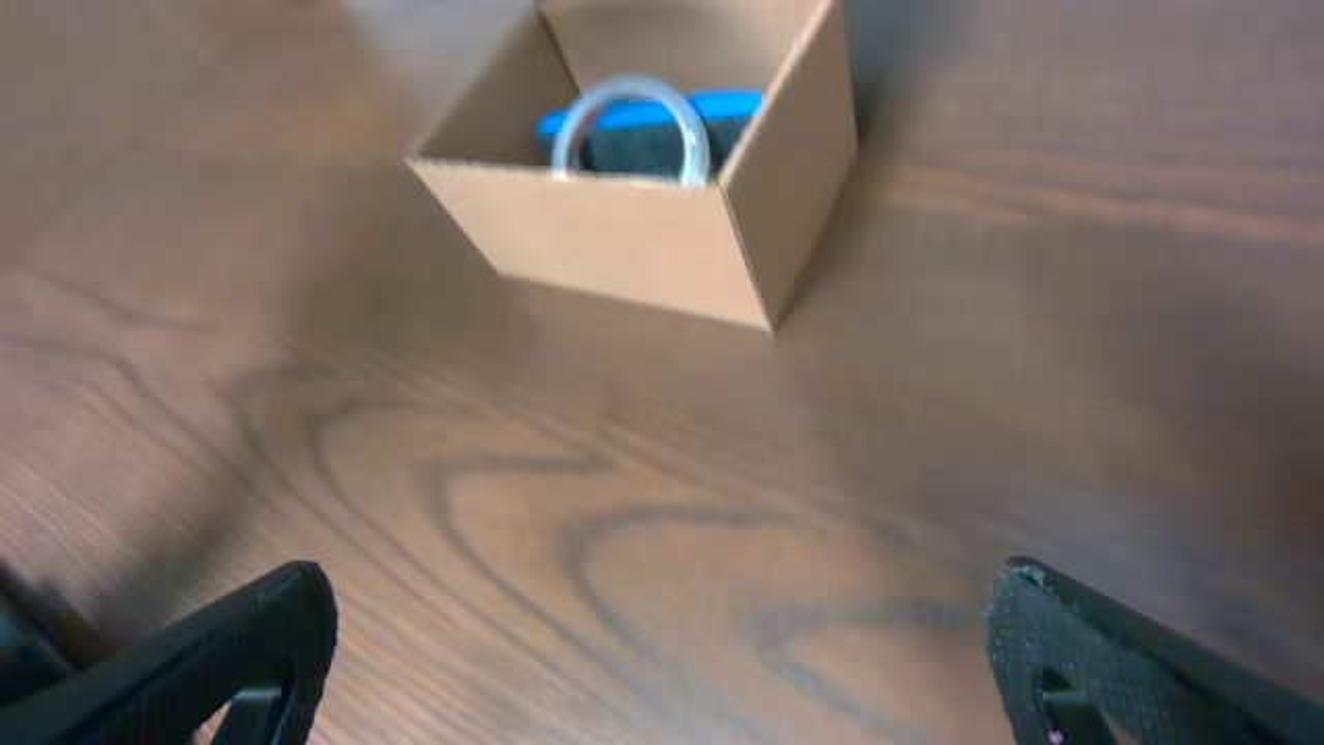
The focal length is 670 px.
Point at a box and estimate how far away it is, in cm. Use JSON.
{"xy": [636, 239], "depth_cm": 32.3}
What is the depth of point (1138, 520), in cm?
24.1
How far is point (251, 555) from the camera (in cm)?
37.6
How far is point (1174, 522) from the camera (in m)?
0.237
